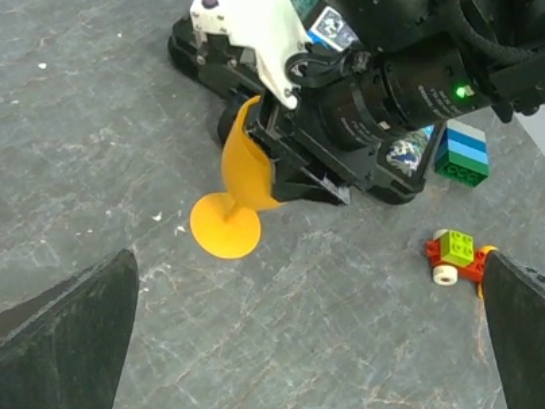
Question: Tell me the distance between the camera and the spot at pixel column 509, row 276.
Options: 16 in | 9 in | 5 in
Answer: 5 in

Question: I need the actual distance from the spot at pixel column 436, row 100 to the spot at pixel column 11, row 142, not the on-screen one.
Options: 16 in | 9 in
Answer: 16 in

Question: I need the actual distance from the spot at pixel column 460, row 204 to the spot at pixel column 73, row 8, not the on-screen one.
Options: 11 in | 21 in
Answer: 21 in

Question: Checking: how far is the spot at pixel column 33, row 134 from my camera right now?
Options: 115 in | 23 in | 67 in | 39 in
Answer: 23 in

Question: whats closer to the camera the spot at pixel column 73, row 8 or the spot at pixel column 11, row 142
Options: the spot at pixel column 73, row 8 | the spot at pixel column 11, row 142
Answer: the spot at pixel column 11, row 142

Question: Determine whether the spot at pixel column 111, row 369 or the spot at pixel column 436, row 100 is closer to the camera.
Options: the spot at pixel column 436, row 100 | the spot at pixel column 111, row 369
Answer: the spot at pixel column 111, row 369

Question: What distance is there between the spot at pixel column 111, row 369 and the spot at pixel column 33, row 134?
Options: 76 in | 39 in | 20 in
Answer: 20 in

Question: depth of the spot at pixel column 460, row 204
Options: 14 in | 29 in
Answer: 29 in

